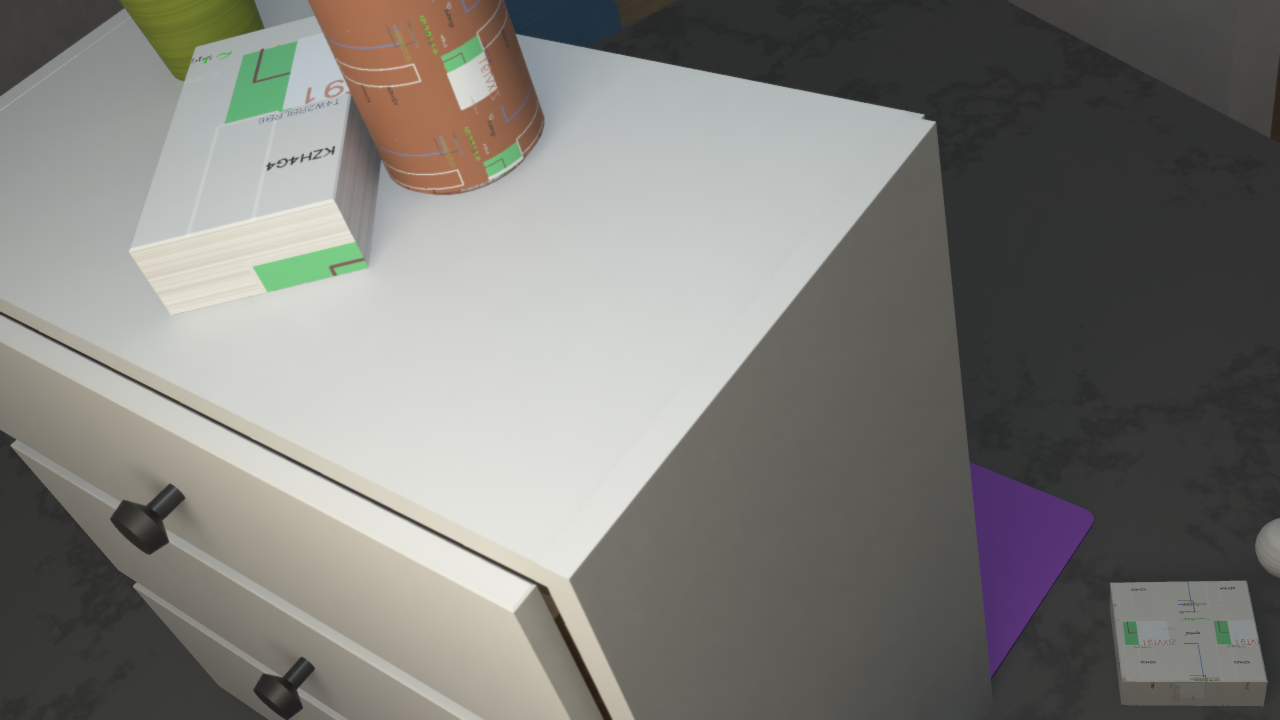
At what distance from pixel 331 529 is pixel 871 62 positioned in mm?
1008

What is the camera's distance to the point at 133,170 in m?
0.648

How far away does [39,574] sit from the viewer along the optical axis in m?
1.119

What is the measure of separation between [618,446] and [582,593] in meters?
0.053

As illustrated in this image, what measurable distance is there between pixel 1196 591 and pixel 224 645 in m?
0.609

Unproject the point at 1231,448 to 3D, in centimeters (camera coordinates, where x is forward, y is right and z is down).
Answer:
(92.5, 41.5, 6.2)

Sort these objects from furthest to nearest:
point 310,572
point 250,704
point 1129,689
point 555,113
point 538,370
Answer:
point 250,704 → point 1129,689 → point 555,113 → point 310,572 → point 538,370

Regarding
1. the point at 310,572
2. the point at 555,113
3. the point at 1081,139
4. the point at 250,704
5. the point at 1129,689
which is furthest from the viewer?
the point at 1081,139

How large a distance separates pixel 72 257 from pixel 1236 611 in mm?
687

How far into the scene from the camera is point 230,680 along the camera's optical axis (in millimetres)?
915

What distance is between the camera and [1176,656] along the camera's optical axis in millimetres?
795

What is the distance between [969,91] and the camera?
1283mm

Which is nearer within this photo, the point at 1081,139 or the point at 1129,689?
the point at 1129,689

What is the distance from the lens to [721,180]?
0.531 metres

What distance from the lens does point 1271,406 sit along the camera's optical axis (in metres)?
0.941

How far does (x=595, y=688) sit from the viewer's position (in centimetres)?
48.3

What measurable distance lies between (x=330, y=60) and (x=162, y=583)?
0.370m

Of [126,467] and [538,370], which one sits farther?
[126,467]

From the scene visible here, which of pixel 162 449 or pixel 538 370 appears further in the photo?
pixel 162 449

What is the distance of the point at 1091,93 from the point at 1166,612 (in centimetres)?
59.2

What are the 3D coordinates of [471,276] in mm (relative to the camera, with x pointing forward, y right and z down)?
(526, -67, -33)

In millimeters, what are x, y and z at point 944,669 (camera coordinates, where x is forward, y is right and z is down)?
(733, 169, 172)

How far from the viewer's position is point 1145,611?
0.821 m
